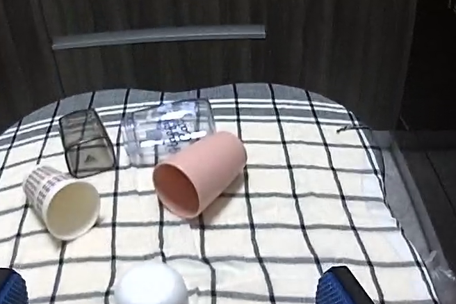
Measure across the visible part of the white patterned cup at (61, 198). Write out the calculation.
Physical span ≈ 7.0 cm
Endpoints: (37, 218), (85, 180)
Span in pixels = sqrt((85 - 37)^2 + (218 - 180)^2) = 61 px
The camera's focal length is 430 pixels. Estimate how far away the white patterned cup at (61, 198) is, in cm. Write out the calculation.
Distance = focal length * physical span / span in pixels = 430 * 7.0 / 61 = 49.3 cm
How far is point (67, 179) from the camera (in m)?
0.48
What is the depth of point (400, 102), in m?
1.11
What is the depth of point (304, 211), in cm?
49.1
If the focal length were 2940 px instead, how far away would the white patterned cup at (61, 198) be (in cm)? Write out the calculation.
Distance = focal length * physical span / span in pixels = 2940 * 7.0 / 61 = 337.4 cm
